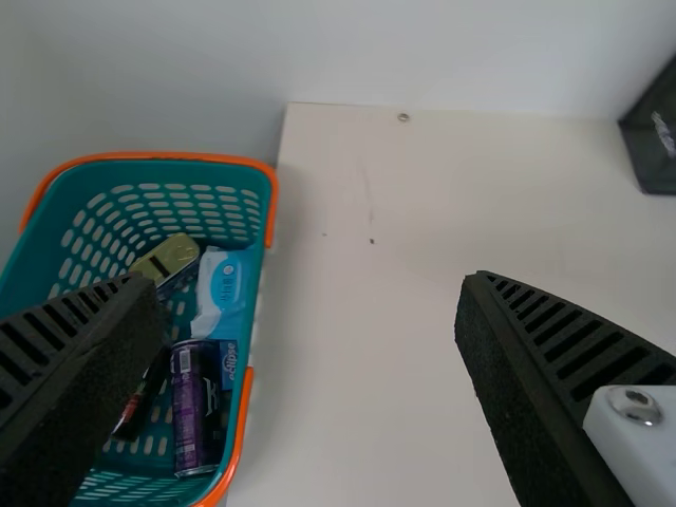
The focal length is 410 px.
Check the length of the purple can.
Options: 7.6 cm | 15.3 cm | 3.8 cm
15.3 cm
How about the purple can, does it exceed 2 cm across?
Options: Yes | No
Yes
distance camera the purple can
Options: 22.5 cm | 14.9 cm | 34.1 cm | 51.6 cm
51.6 cm
